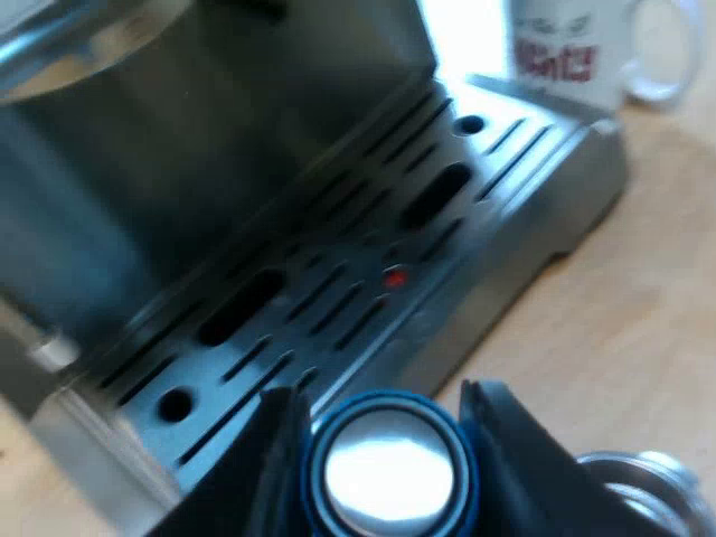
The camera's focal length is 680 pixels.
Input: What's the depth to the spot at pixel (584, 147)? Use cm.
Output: 35.3cm
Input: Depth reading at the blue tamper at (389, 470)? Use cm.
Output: 9.2cm
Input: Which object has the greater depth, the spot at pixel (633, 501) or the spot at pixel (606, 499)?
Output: the spot at pixel (633, 501)
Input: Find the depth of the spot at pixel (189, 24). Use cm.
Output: 29.6cm
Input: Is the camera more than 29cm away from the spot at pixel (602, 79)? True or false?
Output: true
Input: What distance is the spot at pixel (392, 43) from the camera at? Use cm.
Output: 39.6cm
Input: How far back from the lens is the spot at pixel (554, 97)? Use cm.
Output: 38.6cm
